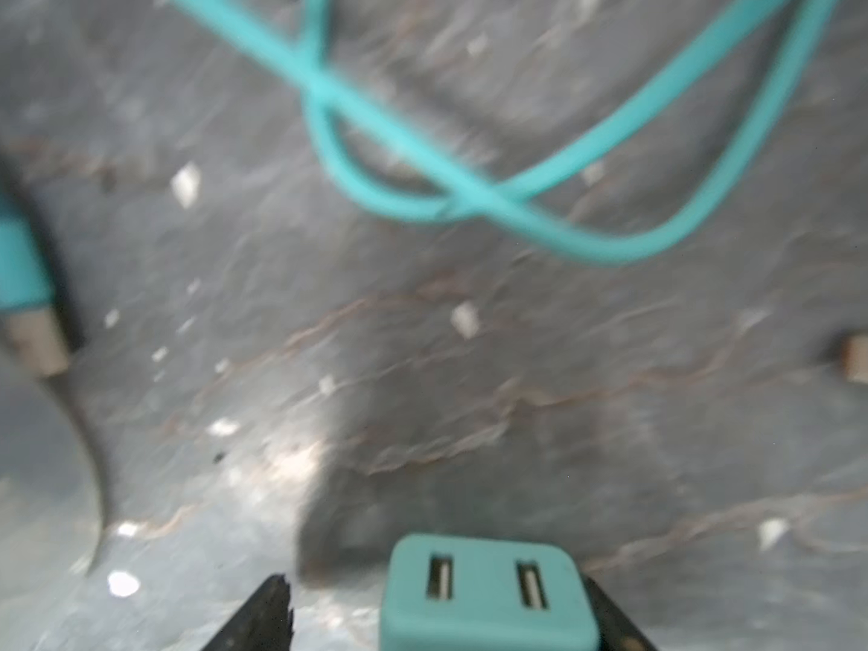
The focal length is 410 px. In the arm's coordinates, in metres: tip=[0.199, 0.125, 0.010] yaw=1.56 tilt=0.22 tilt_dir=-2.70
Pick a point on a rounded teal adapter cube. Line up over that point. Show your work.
Rounded teal adapter cube: at (488, 638)
Where the gripper would land: (437, 580)
Error right in the picture: about 0.011 m
Error up in the picture: about 0.014 m, after correcting for the viewing angle (in raw pixels, the point is below the landing spot)
Picture right, in the arm's axes = (cos(yaw), sin(yaw)) = (cos(1.56), sin(1.56)) = (0.011, 1.000)
Picture up, in the arm's axes = (-sin(yaw), cos(yaw)) = (-1.000, 0.011)
Move = error right * picture right + error up * picture up = 0.011 * (0.011, 1.000) + 0.014 * (-1.000, 0.011) = (-0.014, 0.011) m
Target = tip + move = (0.199, 0.125) + (-0.014, 0.011) = (0.185, 0.136) m
Distance to move = sqrt((-0.014)^2 + 0.011^2) = 0.018 m
Already lined up (within 0.02 m)? 0.018 < 0.02, so yes
